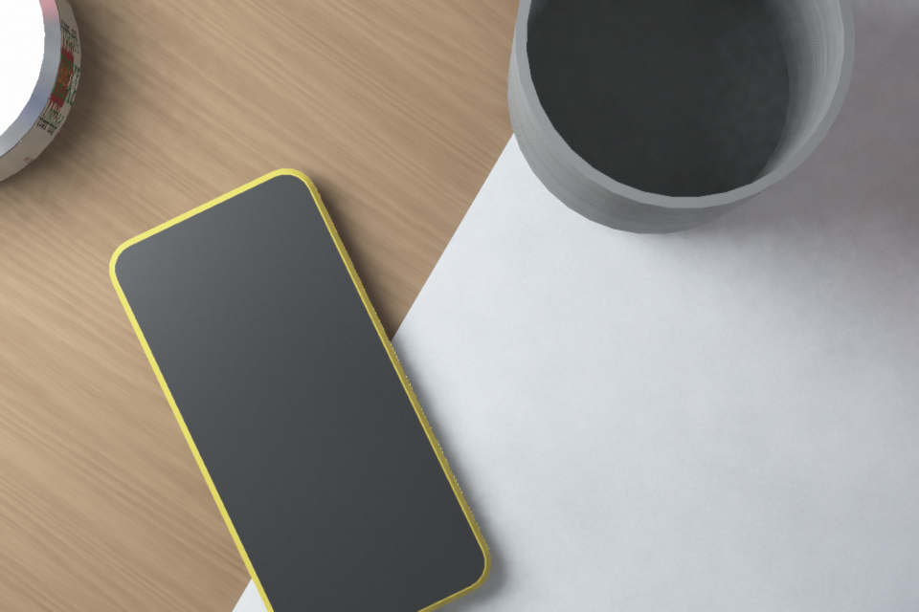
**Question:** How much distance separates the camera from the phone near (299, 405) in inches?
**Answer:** ~20.6 inches.

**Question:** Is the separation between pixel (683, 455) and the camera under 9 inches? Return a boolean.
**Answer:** False

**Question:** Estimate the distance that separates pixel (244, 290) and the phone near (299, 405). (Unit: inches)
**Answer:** ~1.6 inches.

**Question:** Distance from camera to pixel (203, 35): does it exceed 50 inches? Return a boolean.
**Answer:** False

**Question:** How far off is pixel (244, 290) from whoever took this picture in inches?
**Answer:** ~20.7 inches.

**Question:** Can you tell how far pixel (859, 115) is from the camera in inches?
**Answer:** ~21.1 inches.

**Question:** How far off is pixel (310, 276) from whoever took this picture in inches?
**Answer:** ~20.7 inches.

